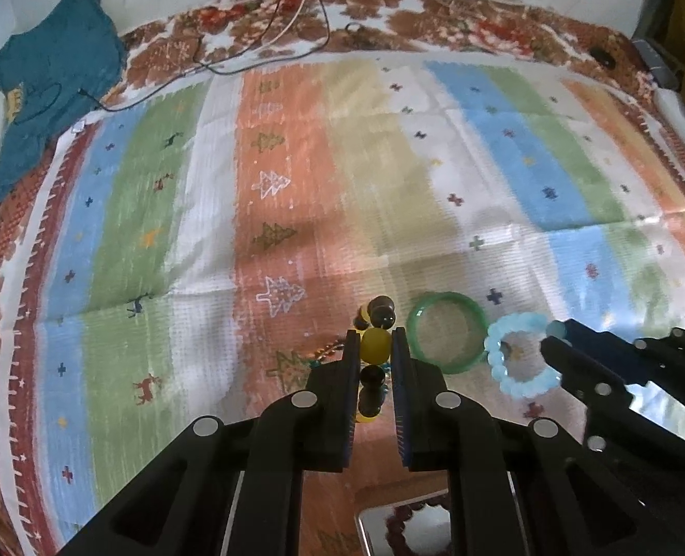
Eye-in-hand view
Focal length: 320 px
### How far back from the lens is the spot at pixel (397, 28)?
approximately 0.512 m

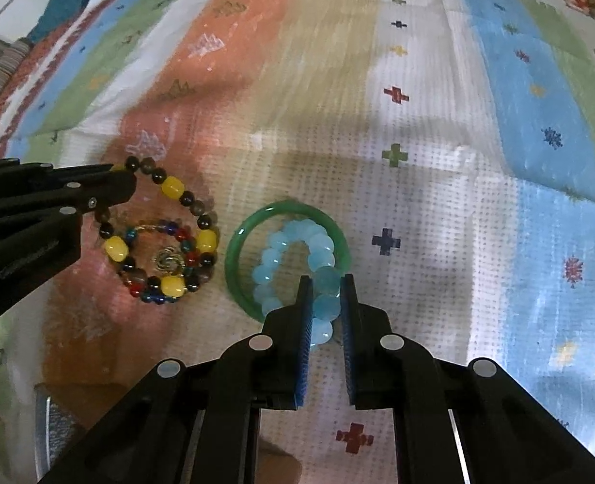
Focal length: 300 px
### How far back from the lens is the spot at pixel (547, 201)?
approximately 0.151 m

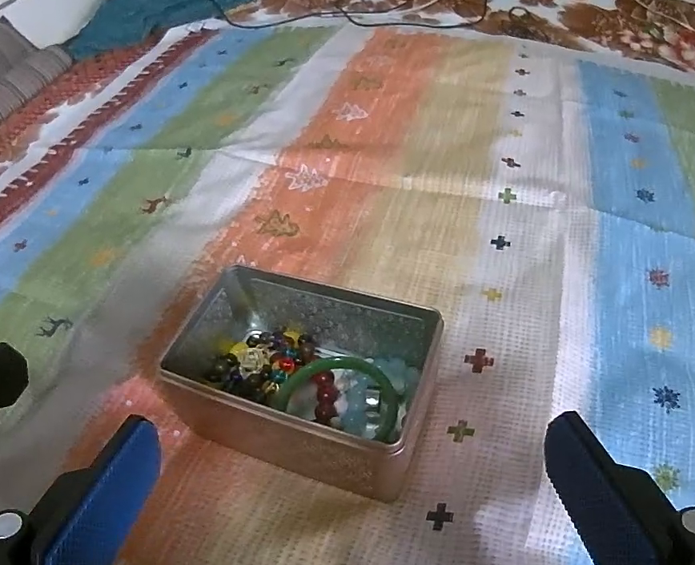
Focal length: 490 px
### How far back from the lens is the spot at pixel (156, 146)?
approximately 0.534 m

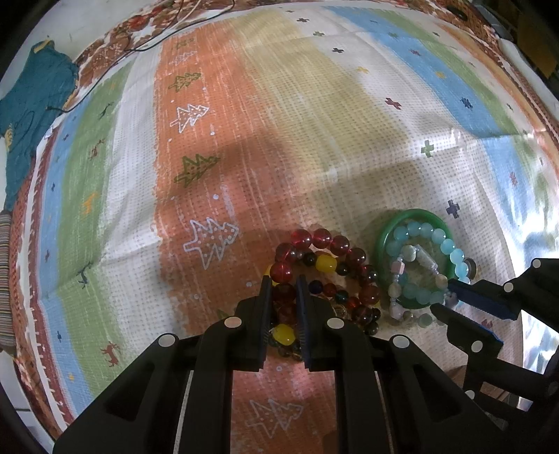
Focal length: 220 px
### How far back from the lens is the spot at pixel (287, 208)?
approximately 0.148 m

